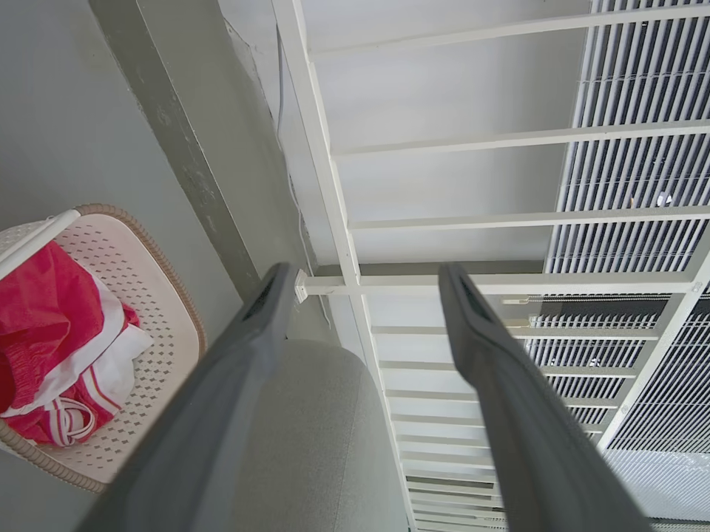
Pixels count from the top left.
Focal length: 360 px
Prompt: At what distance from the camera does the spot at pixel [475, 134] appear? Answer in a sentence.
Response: It's 35.4 in away.

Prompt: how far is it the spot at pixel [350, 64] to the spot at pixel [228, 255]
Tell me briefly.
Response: Somewhere around 20.6 in.

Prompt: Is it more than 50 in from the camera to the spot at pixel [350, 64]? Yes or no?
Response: No

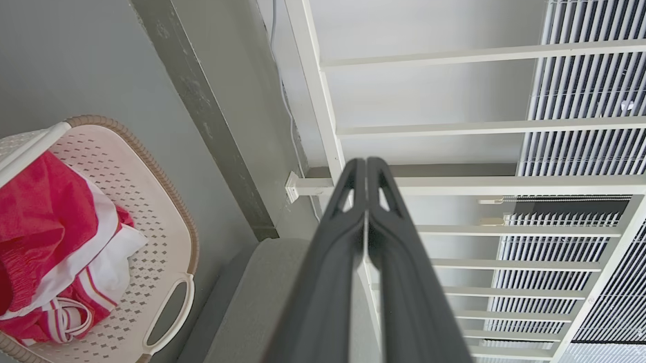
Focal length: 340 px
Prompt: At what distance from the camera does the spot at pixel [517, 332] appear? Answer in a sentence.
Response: It's 54.3 in away.

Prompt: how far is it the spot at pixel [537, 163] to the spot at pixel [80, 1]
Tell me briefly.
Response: Somewhere around 40.8 in.

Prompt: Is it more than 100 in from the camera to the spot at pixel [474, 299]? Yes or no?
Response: No

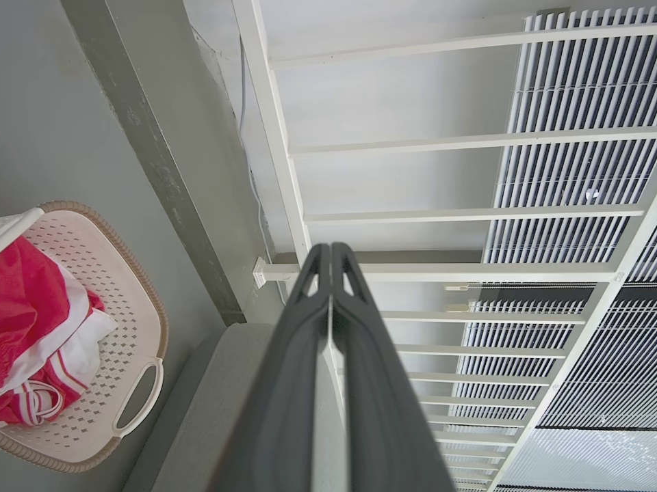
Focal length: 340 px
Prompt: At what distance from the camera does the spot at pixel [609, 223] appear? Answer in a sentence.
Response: It's 33.0 in away.

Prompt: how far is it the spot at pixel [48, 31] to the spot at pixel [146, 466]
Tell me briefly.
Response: Somewhere around 28.2 in.

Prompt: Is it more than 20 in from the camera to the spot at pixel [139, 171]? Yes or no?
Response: Yes

